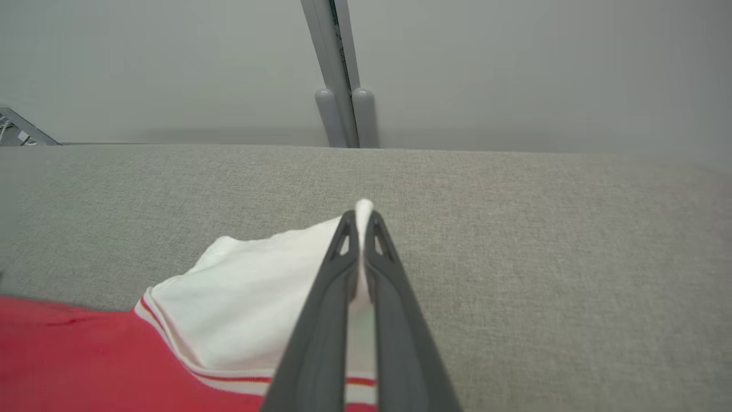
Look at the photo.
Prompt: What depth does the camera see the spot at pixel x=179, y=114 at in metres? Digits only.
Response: 0.616

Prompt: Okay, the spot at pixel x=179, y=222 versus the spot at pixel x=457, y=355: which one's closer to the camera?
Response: spot at pixel x=457, y=355

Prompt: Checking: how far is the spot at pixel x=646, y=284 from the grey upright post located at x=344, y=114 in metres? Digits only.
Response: 0.491

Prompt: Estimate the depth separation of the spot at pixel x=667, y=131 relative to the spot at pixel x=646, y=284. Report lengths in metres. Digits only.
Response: 0.273

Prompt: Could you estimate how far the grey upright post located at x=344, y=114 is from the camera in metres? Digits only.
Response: 0.546

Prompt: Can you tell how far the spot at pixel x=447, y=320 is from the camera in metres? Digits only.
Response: 0.164

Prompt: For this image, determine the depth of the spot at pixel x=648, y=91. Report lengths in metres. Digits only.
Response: 0.393

